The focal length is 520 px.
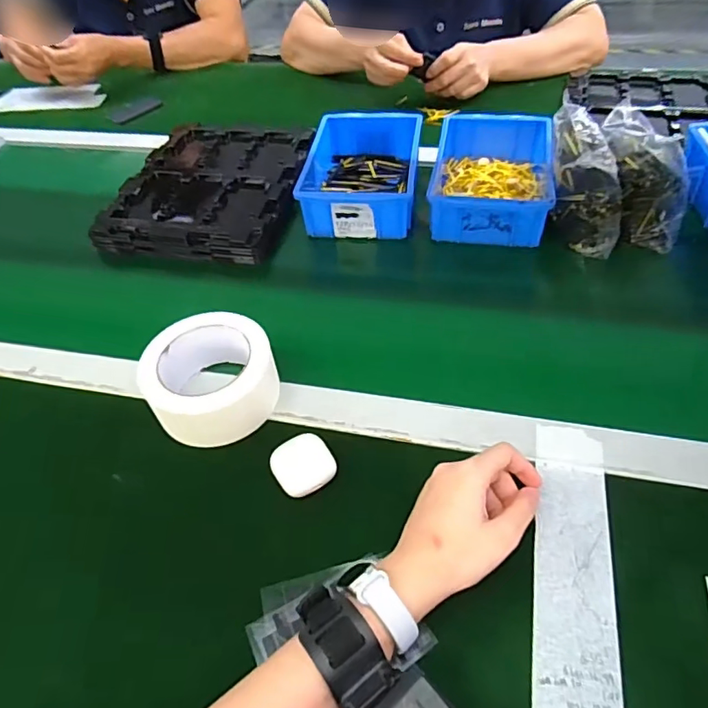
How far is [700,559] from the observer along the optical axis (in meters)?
0.363

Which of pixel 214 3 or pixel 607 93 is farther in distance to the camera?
pixel 214 3

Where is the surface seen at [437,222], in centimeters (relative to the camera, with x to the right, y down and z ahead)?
(9.5, -15.0, 59.6)

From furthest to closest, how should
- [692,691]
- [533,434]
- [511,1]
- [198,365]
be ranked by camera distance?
[511,1]
[198,365]
[533,434]
[692,691]

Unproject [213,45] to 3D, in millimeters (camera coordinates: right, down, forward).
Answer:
(-282, -618, 1047)

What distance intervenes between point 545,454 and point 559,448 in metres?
0.012

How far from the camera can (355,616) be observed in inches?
12.02

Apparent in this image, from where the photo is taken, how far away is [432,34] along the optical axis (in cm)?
102.7

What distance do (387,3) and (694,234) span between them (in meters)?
0.739

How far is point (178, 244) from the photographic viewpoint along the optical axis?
2.093 ft

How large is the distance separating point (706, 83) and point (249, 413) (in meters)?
0.901

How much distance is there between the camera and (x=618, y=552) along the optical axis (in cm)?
36.8

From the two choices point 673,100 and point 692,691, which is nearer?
point 692,691

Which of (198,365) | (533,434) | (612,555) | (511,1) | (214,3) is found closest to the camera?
(612,555)

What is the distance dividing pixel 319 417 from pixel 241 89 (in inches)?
31.74

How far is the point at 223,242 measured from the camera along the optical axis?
2.008 ft

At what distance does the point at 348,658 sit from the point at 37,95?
1159mm

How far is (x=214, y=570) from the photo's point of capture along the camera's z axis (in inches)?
15.25

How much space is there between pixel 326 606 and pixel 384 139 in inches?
24.46

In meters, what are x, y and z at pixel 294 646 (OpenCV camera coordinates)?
(-0.035, 0.172, 0.306)

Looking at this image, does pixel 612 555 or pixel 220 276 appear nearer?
pixel 612 555

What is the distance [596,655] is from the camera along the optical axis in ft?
1.082

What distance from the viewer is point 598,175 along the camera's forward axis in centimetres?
53.8
